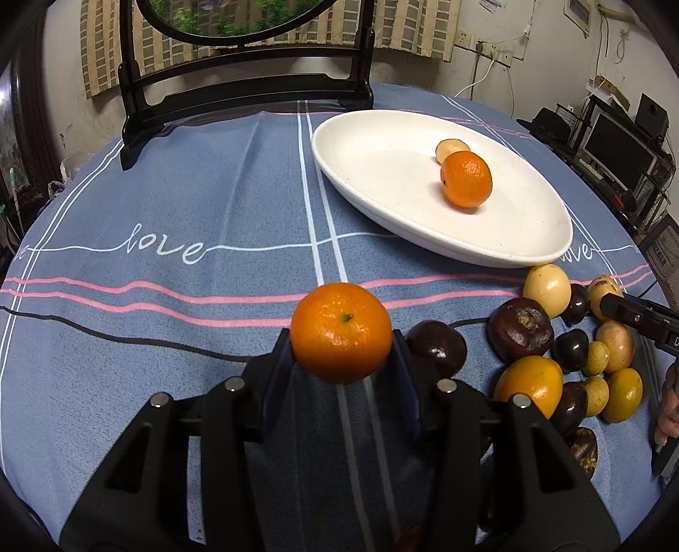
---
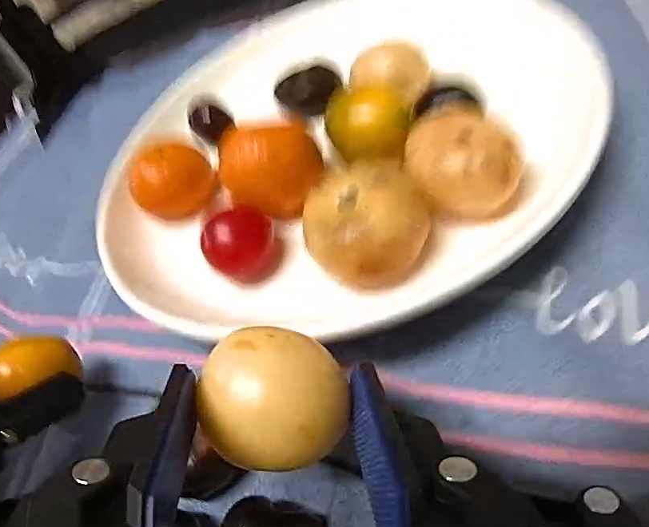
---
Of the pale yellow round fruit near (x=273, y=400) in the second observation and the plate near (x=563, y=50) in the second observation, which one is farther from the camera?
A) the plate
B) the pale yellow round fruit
A
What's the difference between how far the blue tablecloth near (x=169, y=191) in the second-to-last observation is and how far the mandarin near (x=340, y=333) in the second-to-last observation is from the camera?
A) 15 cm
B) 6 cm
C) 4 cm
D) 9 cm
D
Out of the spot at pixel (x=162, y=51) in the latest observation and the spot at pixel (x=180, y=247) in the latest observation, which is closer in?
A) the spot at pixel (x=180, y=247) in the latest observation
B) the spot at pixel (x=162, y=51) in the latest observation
A
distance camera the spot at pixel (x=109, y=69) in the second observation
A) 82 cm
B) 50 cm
B
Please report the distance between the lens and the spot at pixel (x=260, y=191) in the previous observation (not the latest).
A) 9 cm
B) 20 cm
B
